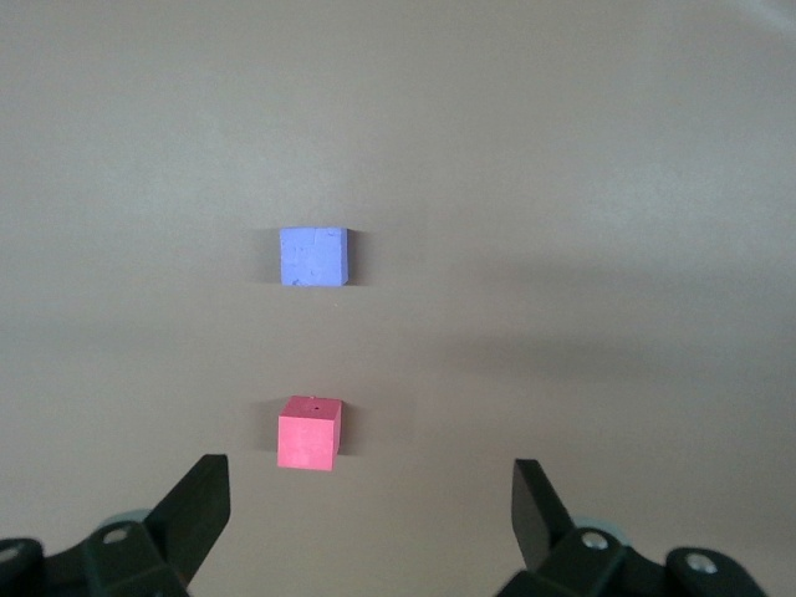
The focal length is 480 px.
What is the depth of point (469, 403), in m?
0.572
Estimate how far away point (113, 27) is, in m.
0.508
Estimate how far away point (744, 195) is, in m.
0.532
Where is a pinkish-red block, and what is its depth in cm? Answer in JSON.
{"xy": [307, 419], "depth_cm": 51.6}
